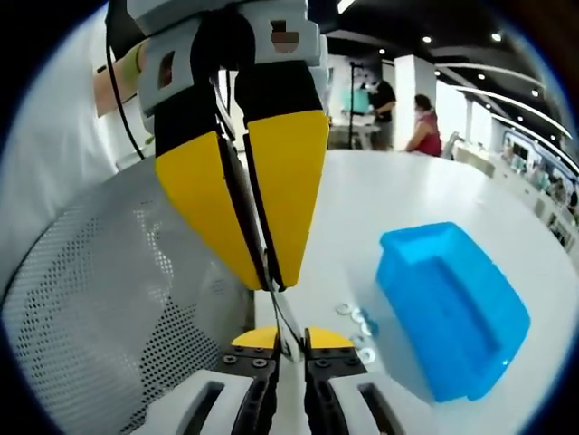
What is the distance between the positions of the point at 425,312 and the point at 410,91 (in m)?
4.07

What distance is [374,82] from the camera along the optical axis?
134.6 centimetres

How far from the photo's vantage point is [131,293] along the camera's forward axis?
11.1cm

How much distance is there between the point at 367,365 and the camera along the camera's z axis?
11.6 cm

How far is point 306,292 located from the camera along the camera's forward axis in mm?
183

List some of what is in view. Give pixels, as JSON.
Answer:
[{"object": "container", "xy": [456, 299]}, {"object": "tweezers", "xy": [283, 318]}]

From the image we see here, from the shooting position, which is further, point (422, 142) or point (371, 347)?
point (422, 142)

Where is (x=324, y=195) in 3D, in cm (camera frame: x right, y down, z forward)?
(6.2, -7.1, 35.5)

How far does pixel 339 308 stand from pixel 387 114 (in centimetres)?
249.2

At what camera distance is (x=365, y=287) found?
18.1cm

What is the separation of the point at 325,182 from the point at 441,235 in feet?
0.90

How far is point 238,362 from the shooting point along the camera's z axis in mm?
62

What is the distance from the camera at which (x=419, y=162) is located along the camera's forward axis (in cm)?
58.8

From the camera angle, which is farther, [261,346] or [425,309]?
[425,309]

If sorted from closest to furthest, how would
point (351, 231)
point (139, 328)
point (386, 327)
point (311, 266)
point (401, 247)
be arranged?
point (139, 328), point (386, 327), point (401, 247), point (311, 266), point (351, 231)

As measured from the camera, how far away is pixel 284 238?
0.158 feet

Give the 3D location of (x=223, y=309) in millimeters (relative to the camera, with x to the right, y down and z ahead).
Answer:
(-66, 74, 168)

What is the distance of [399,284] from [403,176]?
41.6 cm
